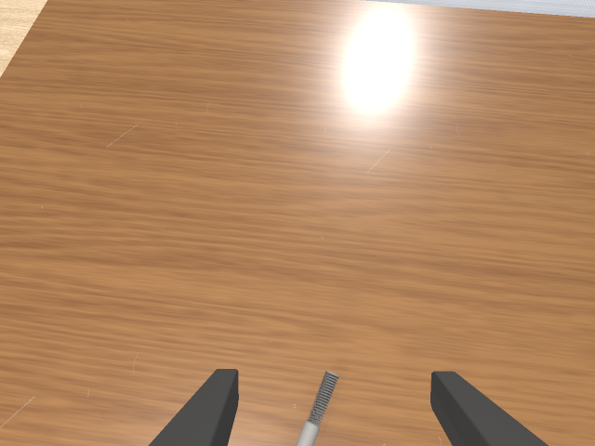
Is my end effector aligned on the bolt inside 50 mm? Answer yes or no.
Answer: No
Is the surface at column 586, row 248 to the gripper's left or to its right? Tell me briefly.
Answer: For the surface at column 586, row 248, it's right.
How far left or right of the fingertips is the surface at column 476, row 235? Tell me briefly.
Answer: 155 mm to the right to line up with the surface at column 476, row 235.
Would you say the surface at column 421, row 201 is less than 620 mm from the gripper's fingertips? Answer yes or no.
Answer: Yes
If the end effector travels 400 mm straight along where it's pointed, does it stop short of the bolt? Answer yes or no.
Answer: No
